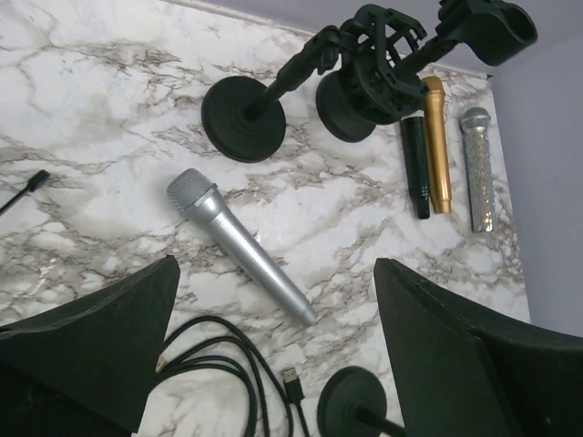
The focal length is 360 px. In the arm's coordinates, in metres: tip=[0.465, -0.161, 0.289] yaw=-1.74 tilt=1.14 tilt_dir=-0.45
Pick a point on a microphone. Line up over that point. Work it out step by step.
Microphone: pixel (197, 198)
Where the gripper would land: (157, 282)
Gap right in the image ≈ 0.024 m
Gap up in the image ≈ 0.084 m
Image right, in the arm's axes = (cos(yaw), sin(yaw)) = (cos(-1.74), sin(-1.74)) = (-0.168, -0.986)
Image up, in the arm's axes = (-sin(yaw), cos(yaw)) = (0.986, -0.168)
Move = gap right × image right + gap up × image up = 0.024 × (-0.168, -0.986) + 0.084 × (0.986, -0.168) = (0.079, -0.038) m
Target = tip + move = (0.465, -0.161) + (0.079, -0.038) = (0.544, -0.199) m
Distance to move = √(0.079² + (-0.038)²) = 0.088 m
Lined up to begin with (within 0.02 m)? 0.088 ≥ 0.02, so no
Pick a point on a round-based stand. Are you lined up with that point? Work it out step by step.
Round-based stand: pixel (248, 140)
Where the gripper would land: (157, 282)
Gap right in the image ≈ 0.090 m
Gap up in the image ≈ 0.171 m
Image right, in the arm's axes = (cos(yaw), sin(yaw)) = (cos(-1.74), sin(-1.74)) = (-0.168, -0.986)
Image up, in the arm's axes = (-sin(yaw), cos(yaw)) = (0.986, -0.168)
Move = gap right × image right + gap up × image up = 0.090 × (-0.168, -0.986) + 0.171 × (0.986, -0.168) = (0.153, -0.117) m
Target = tip + move = (0.465, -0.161) + (0.153, -0.117) = (0.618, -0.278) m
Distance to move = √(0.153² + (-0.117)²) = 0.193 m
Lined up (within 0.02 m)? 0.193 ≥ 0.02, so no
